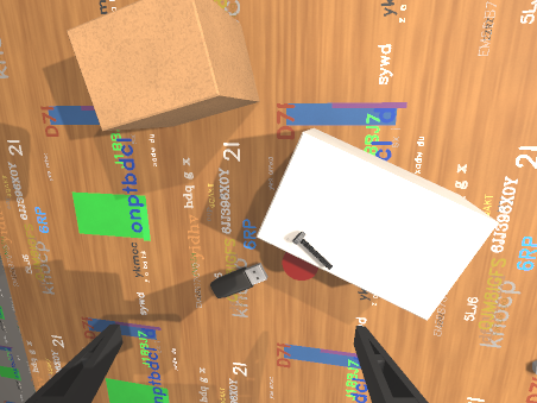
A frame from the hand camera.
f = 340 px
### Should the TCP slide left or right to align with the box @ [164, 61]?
Left.

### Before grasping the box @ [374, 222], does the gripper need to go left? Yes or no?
No.

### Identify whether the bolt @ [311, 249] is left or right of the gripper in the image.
Right.

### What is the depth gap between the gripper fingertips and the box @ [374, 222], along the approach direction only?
3.7 cm.

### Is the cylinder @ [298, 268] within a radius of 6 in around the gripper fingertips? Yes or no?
Yes.

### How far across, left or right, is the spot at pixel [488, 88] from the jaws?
Right 13.1 cm.

